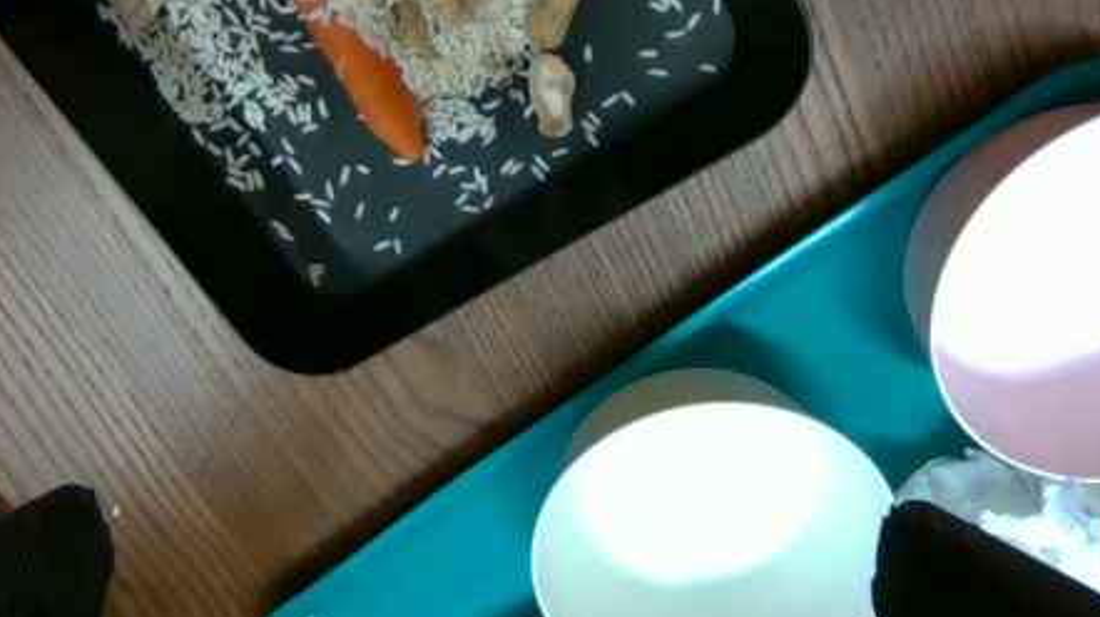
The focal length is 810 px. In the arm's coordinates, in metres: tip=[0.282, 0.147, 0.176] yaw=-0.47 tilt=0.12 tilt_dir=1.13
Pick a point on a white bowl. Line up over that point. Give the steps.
White bowl: pixel (705, 543)
Spot straight below the gripper: (495, 166)
Gap right in the picture ≈ 0.082 m
Gap up in the picture ≈ -0.144 m
Picture right, in the arm's axes = (cos(yaw), sin(yaw)) = (cos(-0.47), sin(-0.47)) = (0.892, -0.453)
Picture up, in the arm's axes = (-sin(yaw), cos(yaw)) = (0.453, 0.892)
Move = gap right × picture right + gap up × picture up = 0.082 × (0.892, -0.453) + (-0.144) × (0.453, 0.892) = (0.008, -0.166) m
New position = tip + move = (0.282, 0.147) + (0.008, -0.166) = (0.290, -0.019) m
Length of the move = √(0.008² + (-0.166)²) = 0.166 m
Already lined up (within 0.02 m)? 0.166 ≥ 0.02, so no
